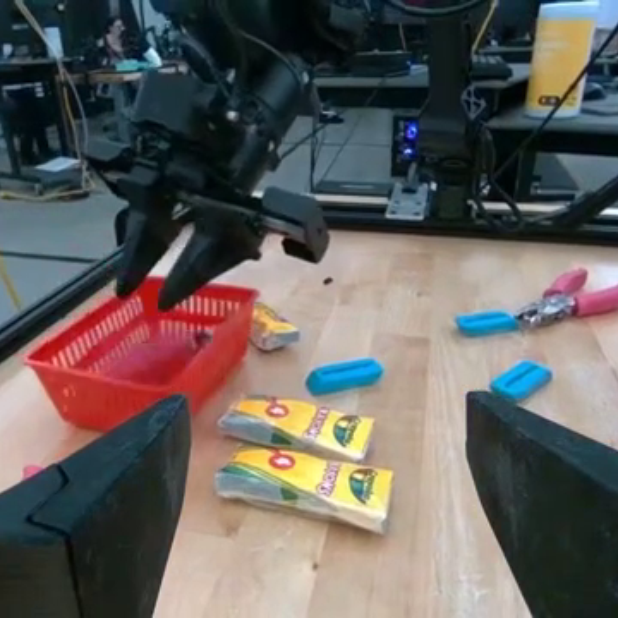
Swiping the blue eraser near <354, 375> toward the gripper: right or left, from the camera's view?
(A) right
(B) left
B

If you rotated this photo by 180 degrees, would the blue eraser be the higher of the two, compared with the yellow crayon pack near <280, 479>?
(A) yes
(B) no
B

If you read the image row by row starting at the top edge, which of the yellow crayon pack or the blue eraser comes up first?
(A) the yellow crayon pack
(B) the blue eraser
B

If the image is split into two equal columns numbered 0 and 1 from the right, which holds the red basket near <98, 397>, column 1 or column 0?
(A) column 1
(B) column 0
A

